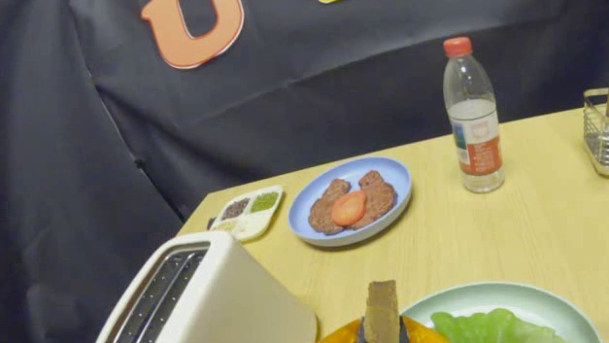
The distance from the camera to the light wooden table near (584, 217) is 25cm.
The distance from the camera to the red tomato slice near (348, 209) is 45cm.
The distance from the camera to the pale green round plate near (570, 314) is 15cm.
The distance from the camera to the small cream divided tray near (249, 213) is 61cm.
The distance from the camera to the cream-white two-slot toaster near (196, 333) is 17cm.
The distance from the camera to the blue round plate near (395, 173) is 50cm.
